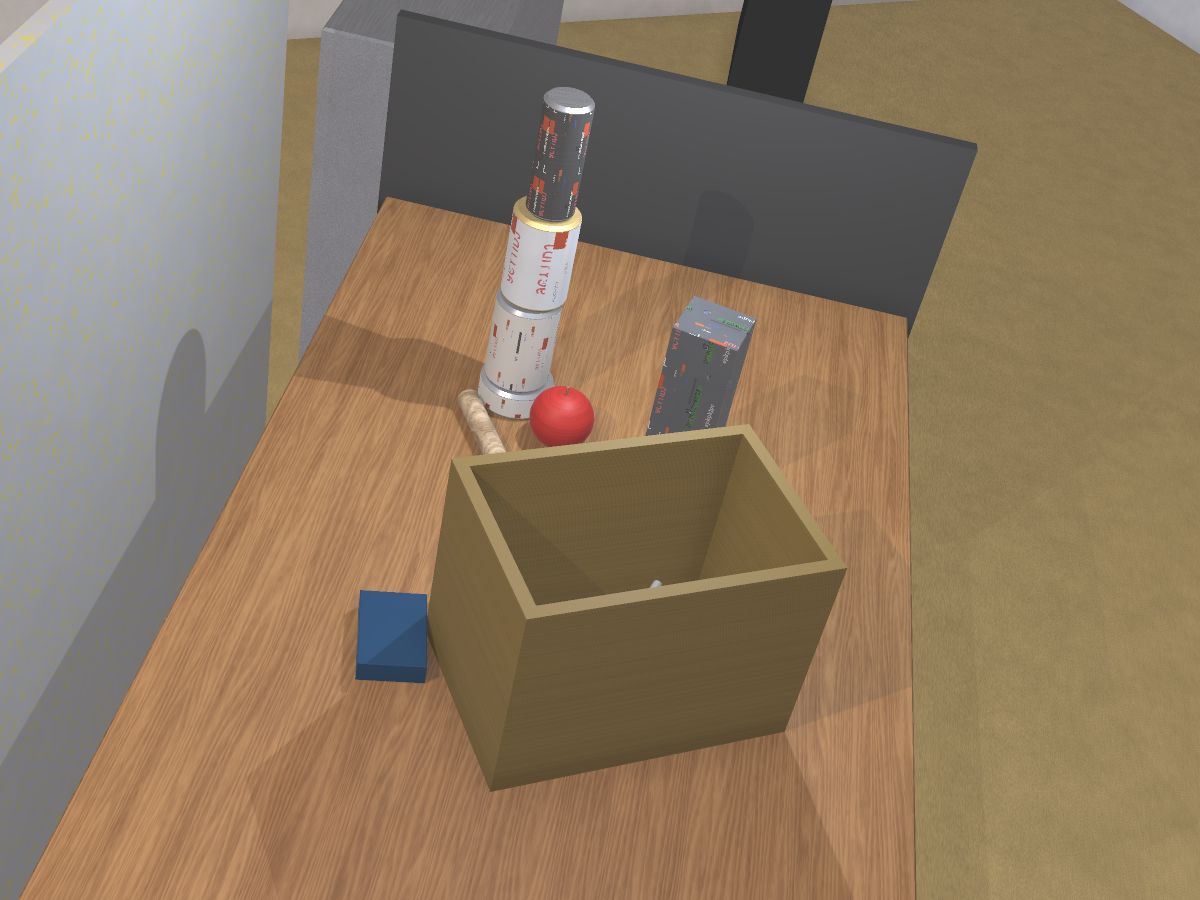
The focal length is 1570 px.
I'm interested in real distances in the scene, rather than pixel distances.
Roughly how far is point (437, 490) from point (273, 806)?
0.446 m

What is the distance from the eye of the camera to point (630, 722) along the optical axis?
139.9 centimetres

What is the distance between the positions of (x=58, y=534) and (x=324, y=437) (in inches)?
11.61

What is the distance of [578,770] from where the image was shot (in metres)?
1.418

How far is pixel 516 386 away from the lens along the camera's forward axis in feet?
5.814

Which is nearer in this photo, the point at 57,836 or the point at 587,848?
the point at 57,836

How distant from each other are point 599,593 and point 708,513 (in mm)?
136

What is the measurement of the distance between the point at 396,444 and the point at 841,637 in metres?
0.526

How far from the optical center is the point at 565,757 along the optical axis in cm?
139.7

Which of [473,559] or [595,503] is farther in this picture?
[595,503]

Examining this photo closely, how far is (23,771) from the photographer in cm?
165.8

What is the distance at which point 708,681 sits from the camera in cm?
140.2

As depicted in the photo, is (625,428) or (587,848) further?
(625,428)

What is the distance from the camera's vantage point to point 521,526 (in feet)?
4.787

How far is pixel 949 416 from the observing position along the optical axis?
3105 mm

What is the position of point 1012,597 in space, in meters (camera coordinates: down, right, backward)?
(0.256, 0.715, -2.718)

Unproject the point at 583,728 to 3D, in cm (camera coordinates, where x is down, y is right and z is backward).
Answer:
(24.5, -1.4, -137.8)
